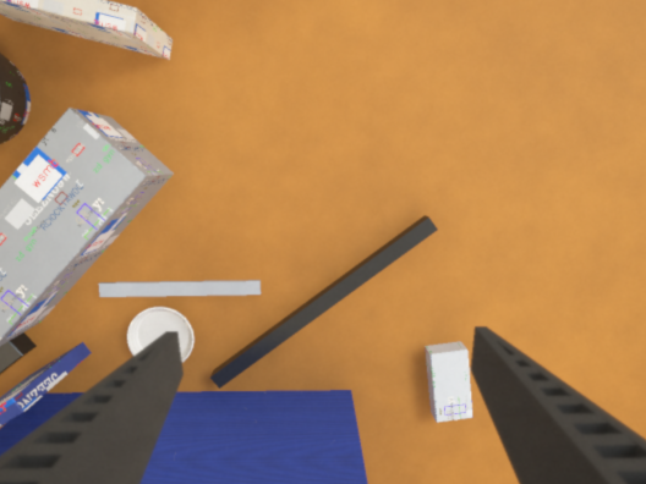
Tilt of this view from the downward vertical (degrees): 11°
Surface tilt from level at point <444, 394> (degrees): 0°
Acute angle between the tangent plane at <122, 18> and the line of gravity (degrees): 90°
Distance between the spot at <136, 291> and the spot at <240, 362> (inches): 5 in
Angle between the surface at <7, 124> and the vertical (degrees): 14°
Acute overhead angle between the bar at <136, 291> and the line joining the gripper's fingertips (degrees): 1°
